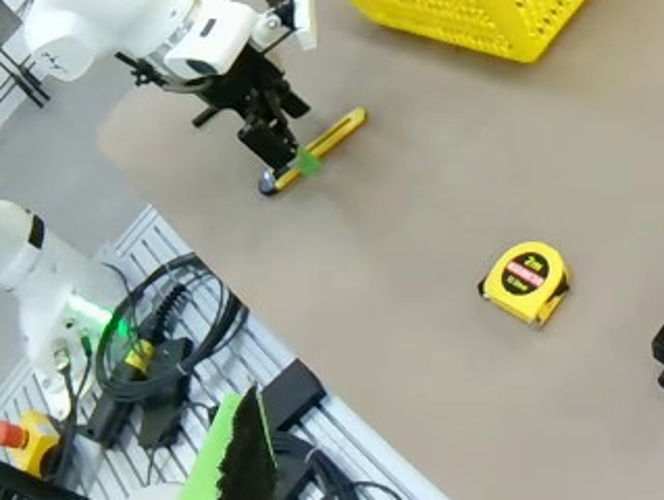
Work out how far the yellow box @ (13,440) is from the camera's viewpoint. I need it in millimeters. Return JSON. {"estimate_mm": 995}
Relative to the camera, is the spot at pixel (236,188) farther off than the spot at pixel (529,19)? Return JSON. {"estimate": true}
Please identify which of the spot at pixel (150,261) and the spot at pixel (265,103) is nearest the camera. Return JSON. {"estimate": "spot at pixel (265,103)"}
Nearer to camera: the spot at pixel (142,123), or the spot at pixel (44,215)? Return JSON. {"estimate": "spot at pixel (142,123)"}
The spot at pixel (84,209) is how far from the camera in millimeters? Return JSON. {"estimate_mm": 3108}
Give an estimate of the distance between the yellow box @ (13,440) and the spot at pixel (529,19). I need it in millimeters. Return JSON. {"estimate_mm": 869}
